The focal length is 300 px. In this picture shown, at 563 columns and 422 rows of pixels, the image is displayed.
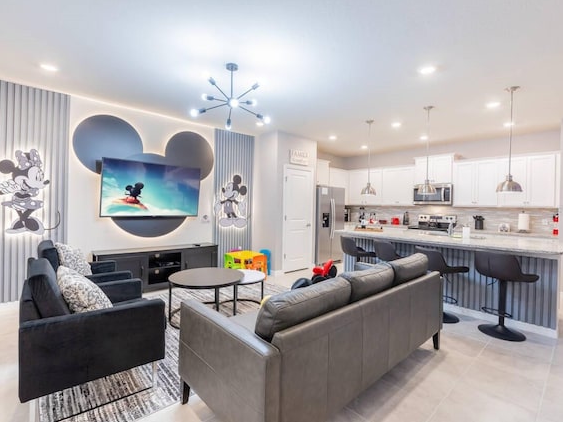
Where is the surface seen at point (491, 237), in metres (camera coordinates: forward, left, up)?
(4.16, -2.94, -0.37)

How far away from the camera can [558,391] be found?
2.18 m

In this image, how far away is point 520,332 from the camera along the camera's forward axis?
126 inches

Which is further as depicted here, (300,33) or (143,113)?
(143,113)

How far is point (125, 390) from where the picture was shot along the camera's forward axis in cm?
218

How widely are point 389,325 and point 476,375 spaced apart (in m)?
0.97

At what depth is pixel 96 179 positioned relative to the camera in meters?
4.42

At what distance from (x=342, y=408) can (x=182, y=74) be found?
11.2 feet

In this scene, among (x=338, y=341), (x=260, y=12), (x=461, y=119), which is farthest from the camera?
(x=461, y=119)

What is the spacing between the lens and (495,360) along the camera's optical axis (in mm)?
2624

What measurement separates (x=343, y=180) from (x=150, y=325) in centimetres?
636

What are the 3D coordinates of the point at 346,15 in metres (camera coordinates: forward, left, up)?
(2.23, -0.49, 1.46)

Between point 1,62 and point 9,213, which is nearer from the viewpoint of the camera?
point 1,62

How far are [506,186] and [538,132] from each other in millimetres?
2757

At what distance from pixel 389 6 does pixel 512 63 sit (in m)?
1.63

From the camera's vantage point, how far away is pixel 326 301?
5.73 ft

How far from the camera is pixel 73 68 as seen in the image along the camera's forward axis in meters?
3.25

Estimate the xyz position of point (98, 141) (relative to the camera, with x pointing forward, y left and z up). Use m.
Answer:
(4.38, 2.63, 1.00)

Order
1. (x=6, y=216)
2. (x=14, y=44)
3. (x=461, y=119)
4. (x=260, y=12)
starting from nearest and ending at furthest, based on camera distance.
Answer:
(x=260, y=12) → (x=14, y=44) → (x=6, y=216) → (x=461, y=119)

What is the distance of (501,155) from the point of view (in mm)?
5685

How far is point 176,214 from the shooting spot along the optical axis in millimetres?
5045

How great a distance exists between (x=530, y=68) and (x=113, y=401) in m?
4.58

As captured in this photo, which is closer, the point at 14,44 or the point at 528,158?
the point at 14,44
